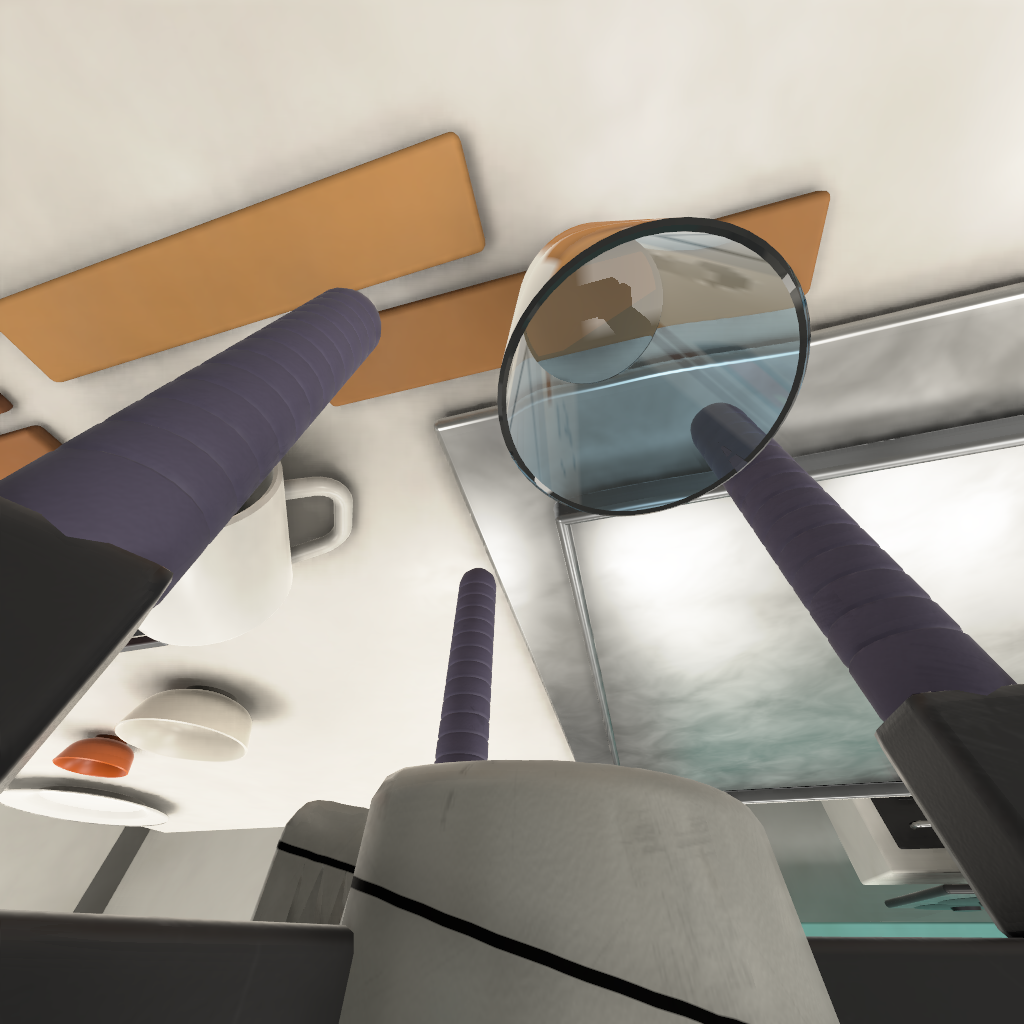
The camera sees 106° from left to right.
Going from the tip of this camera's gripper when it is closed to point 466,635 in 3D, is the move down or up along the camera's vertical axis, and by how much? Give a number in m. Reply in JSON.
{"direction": "down", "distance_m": 0.067}

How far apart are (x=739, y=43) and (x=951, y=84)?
7.3cm

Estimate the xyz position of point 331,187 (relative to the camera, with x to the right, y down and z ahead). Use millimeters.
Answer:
(-65, -116, 137)

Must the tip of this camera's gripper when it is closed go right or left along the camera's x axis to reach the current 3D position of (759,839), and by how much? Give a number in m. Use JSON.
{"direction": "right", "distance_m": 0.024}

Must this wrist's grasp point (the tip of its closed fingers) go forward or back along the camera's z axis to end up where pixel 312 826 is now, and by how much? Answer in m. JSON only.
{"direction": "back", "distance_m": 0.091}

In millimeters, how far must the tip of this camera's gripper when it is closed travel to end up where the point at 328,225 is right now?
114

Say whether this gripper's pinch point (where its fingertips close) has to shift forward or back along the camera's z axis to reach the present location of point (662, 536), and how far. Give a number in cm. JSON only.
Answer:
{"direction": "forward", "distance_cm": 10.4}

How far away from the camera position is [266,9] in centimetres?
11.7

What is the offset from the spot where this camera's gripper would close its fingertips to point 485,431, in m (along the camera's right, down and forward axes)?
(-0.016, -0.022, 0.056)

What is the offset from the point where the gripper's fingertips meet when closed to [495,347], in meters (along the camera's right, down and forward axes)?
(-0.010, -0.054, 0.032)

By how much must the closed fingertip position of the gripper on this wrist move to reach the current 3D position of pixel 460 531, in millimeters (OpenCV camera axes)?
(-38, 33, 119)

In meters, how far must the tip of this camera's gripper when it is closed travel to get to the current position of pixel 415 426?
0.092

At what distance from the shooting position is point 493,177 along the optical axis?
0.464ft

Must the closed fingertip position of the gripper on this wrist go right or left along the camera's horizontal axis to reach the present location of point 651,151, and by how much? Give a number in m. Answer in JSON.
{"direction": "right", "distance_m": 0.047}

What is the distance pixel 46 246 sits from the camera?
0.156m

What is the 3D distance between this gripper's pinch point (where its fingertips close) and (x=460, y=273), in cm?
8.7

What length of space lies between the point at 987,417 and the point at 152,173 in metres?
0.379

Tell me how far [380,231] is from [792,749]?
66.6 cm

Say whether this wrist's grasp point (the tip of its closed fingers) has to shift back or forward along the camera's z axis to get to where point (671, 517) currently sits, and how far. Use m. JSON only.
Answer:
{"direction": "forward", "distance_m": 0.093}

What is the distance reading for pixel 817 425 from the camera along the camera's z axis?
0.192 metres
